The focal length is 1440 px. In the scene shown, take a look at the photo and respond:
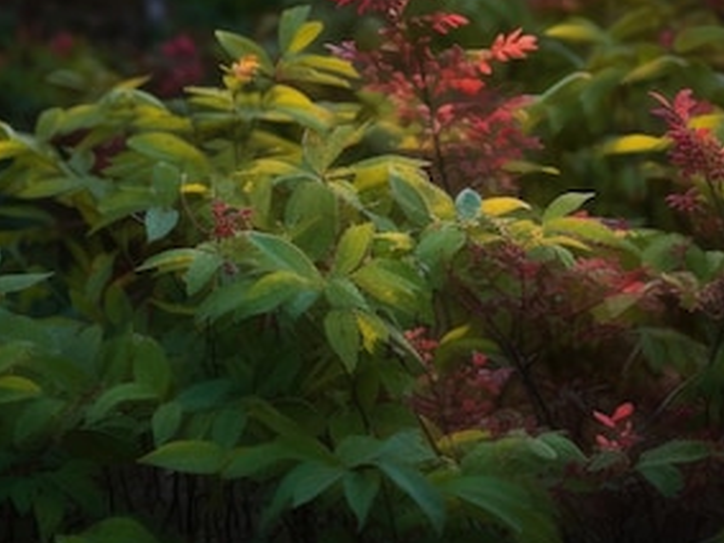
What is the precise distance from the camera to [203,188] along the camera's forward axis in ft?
9.76

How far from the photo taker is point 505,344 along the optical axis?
2.94 metres

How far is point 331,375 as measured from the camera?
271 cm

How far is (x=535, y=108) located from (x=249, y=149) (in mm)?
720

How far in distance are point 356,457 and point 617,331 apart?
101 cm

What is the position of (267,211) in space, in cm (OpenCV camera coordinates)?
(-18, -12, 279)

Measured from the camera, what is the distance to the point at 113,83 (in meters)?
4.60

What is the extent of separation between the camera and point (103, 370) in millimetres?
2781

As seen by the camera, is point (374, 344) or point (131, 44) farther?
point (131, 44)

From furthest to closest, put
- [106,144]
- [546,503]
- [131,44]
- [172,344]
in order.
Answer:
[131,44], [106,144], [172,344], [546,503]

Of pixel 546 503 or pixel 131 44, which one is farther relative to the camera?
pixel 131 44

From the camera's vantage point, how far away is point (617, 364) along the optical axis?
3.49 metres

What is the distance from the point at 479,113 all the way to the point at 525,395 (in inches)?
24.9

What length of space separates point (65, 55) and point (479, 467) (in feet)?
12.6

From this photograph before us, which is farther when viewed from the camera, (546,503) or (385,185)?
(385,185)

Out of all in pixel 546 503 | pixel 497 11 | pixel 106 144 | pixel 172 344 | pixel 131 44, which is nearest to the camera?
pixel 546 503

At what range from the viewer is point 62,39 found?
588 centimetres

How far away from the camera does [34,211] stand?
345 centimetres

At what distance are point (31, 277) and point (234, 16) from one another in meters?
5.33

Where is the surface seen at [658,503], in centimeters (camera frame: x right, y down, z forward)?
(62, 48, 302)

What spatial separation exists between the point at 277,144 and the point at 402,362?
77cm

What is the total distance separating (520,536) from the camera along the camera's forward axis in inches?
95.2

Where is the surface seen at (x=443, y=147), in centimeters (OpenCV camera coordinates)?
(18, -27, 315)
